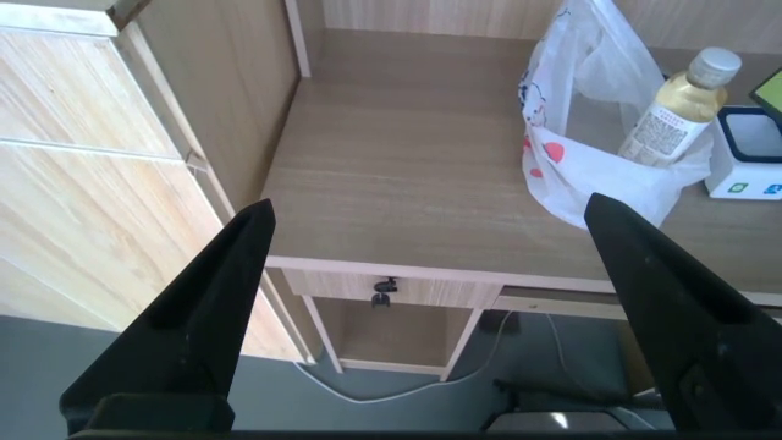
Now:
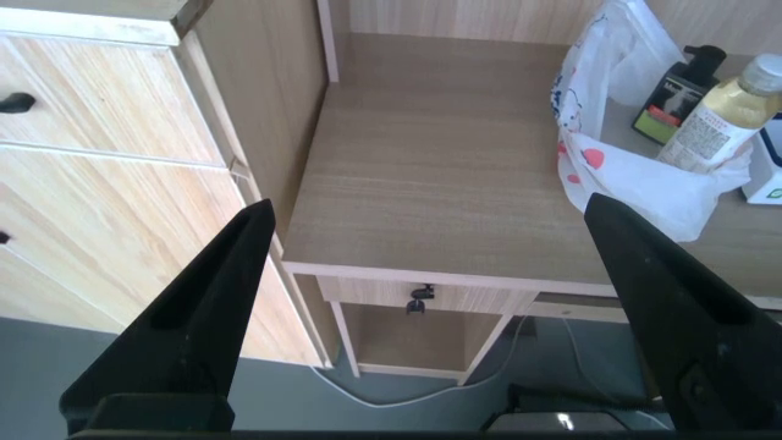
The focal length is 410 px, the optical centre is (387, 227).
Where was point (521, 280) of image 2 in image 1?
[485, 274]
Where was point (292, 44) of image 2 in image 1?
[256, 38]
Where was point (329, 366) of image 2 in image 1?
[311, 361]
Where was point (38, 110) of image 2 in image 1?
out of view
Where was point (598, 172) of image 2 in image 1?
[558, 166]
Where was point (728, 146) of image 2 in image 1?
[686, 141]
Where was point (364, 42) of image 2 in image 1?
[339, 37]
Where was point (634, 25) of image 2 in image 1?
[601, 20]
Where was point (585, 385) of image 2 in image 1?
[567, 381]
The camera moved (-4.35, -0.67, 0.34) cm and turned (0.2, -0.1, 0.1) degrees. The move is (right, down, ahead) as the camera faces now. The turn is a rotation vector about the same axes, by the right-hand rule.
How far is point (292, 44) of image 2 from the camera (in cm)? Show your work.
In image 1: (256, 38)
Lens distortion: small
Corrected for the turn = (256, 38) rotated by (-0.2, 0.1, -0.1) degrees = (257, 40)
Shift in x = 257 - 292 = -35 px
Pixels from centre = 257 - 387 = -130 px
Depth = (focal length * move right - pixels from centre * move ahead) / shift = (410 * (-4.35) - (-130) * 0.34) / (-35) = (-1783.5 - (-44.2)) / (-35) = -1739.3 / (-35) = 49.7 cm
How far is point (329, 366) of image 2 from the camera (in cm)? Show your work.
In image 1: (311, 361)
Lens distortion: small
Corrected for the turn = (311, 361) rotated by (-0.2, 0.1, -0.1) degrees = (312, 363)
Shift in x = 312 - 329 = -17 px
Pixels from centre = 312 - 387 = -75 px
Depth = (focal length * move right - pixels from centre * move ahead) / shift = (410 * (-4.35) - (-75) * 0.34) / (-17) = (-1783.5 - (-25.5)) / (-17) = -1758 / (-17) = 103.4 cm
